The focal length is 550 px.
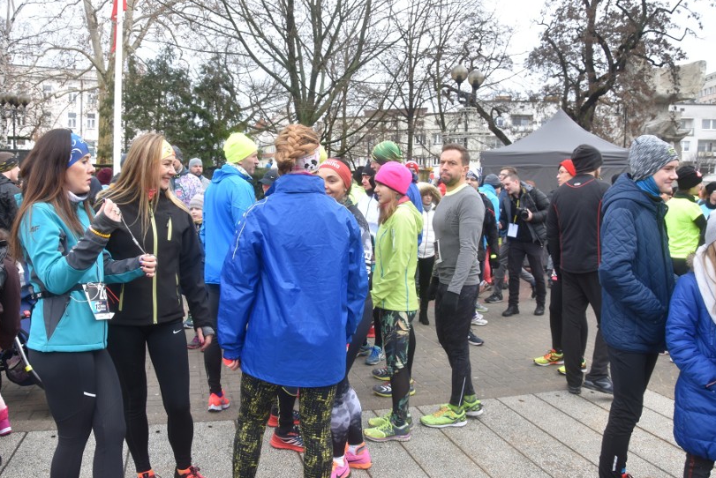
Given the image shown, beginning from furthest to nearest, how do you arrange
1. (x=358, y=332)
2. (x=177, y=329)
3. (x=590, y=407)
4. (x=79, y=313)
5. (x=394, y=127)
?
(x=394, y=127), (x=590, y=407), (x=358, y=332), (x=177, y=329), (x=79, y=313)

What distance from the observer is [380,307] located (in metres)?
3.95

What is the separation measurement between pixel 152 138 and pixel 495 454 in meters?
2.95

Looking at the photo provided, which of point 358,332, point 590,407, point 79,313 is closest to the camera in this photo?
point 79,313

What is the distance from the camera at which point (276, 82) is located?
14643 millimetres

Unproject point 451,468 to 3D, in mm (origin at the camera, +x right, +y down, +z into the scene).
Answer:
(598, 1471, 3509)

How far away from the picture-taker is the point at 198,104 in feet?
45.6

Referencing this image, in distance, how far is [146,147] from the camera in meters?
2.85

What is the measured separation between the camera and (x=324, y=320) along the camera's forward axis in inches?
97.2

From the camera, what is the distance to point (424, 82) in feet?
65.6

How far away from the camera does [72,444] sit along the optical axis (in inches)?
95.1

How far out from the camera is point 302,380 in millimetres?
2440

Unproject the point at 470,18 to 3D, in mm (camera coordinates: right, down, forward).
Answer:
(4153, -8162, 20379)

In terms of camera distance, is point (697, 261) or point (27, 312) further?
point (27, 312)

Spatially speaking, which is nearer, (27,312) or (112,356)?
(112,356)

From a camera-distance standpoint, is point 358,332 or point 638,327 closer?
point 638,327

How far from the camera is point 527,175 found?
46.9ft

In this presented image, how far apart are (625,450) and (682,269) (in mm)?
2719

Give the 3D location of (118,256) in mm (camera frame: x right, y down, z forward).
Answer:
(-1212, 87, 2768)

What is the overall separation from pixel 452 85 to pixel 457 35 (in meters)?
2.44

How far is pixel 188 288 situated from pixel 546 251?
317 inches

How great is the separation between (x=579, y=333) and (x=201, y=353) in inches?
151

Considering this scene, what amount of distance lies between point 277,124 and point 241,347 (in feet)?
42.0
